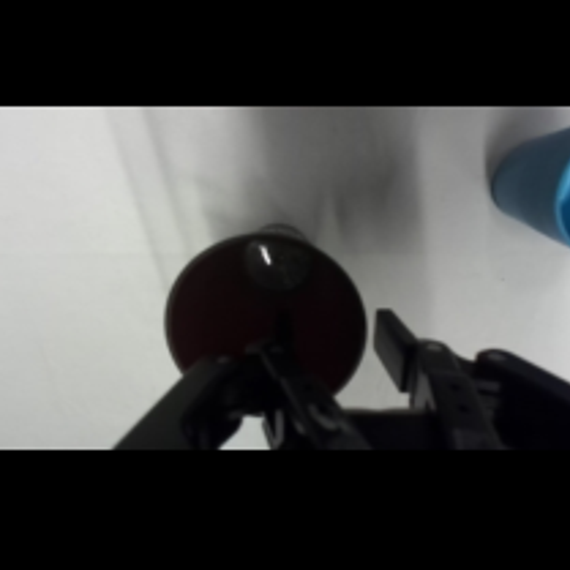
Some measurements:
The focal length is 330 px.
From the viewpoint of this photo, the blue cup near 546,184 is 180 millimeters away.
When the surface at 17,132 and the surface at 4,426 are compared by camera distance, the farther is the surface at 4,426.
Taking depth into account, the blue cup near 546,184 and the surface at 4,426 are 511 millimeters apart.
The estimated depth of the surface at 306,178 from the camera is 249 millimeters.
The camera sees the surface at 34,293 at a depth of 292 millimeters.
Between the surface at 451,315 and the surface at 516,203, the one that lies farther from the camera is the surface at 451,315.
